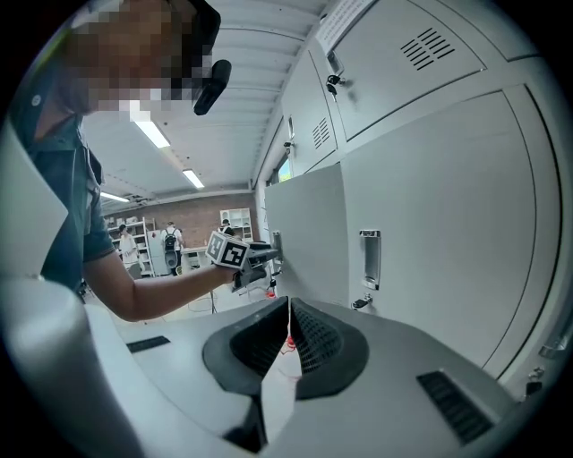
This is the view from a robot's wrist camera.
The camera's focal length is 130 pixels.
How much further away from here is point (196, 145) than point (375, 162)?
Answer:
The gap is 1.95 m.
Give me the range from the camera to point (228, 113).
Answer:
That's 1.57 m.
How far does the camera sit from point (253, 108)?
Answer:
Maybe 1.59 m.
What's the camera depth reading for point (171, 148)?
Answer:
It's 1.93 m away.
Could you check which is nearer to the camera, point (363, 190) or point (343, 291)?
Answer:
Pretty sure it's point (363, 190).
